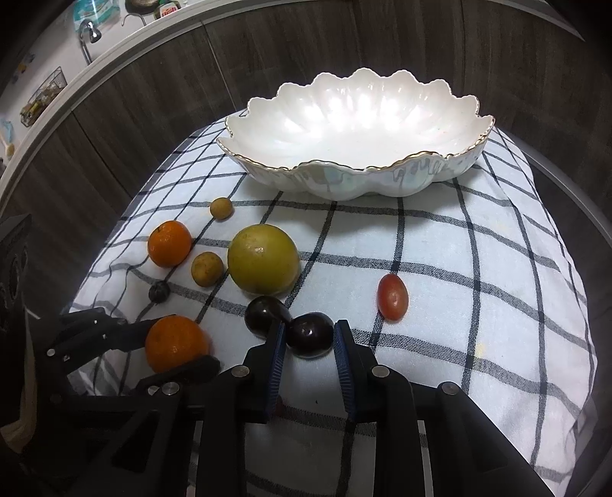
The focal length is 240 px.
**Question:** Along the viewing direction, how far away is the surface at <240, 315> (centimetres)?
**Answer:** 15.9 cm

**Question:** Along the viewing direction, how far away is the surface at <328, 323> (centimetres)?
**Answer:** 12.3 cm

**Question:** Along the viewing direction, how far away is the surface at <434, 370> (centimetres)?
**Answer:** 11.2 cm

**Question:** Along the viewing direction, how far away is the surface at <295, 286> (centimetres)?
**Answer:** 16.4 cm

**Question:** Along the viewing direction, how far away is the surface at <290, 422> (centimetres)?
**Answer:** 11.2 cm

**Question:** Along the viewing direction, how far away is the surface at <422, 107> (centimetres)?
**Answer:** 23.5 cm

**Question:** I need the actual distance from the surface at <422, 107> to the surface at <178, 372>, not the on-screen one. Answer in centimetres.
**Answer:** 36.9 cm

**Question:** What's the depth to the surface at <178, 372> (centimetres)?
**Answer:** 10.4 cm

